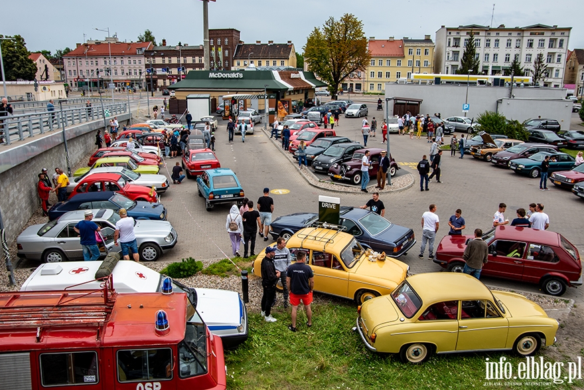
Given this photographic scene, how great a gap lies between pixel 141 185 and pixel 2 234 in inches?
278

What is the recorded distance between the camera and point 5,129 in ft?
47.6

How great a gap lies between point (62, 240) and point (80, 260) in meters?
0.72

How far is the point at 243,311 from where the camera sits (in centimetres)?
790

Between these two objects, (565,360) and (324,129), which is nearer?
(565,360)

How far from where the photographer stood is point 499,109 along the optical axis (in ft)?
137

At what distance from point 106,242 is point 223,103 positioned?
124 ft

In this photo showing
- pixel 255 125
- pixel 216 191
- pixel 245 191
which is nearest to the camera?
pixel 216 191

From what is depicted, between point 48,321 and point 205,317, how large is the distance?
286 cm

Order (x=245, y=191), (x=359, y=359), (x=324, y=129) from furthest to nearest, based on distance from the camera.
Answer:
(x=324, y=129), (x=245, y=191), (x=359, y=359)

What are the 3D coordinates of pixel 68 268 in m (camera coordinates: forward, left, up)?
(8.26, 4.29, -1.41)

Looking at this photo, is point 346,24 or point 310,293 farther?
point 346,24

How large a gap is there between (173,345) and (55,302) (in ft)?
5.81

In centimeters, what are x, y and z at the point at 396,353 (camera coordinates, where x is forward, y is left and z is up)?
(721, -175, -264)

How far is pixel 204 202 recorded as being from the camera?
17915 mm

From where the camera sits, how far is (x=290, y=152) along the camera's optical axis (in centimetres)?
2774

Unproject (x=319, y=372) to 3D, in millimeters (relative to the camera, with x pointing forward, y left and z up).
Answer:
(6932, -443, -2852)

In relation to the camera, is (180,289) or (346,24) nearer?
(180,289)

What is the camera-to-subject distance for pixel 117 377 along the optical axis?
16.1 feet

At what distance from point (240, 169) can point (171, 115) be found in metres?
29.1

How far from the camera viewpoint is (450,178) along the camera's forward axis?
22468mm

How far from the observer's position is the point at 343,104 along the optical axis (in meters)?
55.2

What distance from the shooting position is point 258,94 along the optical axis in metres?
48.7
